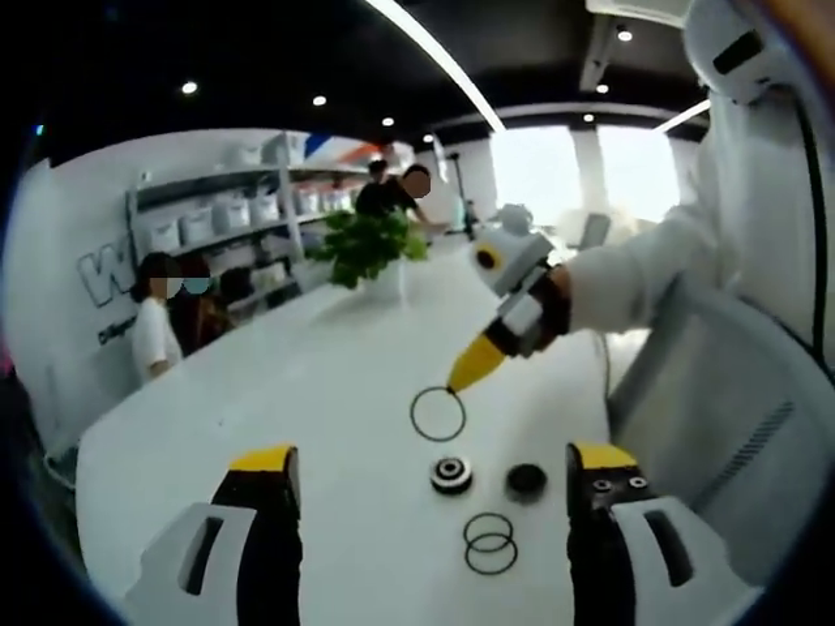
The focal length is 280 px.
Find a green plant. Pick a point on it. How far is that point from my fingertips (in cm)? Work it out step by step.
Where the fingertips would meet: pixel (434, 448), depth ≈ 11.6 cm
Green plant: pixel (360, 244), depth ≈ 77.8 cm
Forward = object depth - fingertip depth = 77.8 - 11.6 = 66.2 cm
Right of the fingertips ≈ -19.6 cm
Down from the fingertips ≈ -27.7 cm
Straight-line distance = √(forward² + right² + down²) = √(66.2² + (-19.6)² + (-27.7)²) = 74.4 cm
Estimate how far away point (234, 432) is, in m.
0.36
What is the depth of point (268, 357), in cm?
62.4
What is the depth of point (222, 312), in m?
1.39
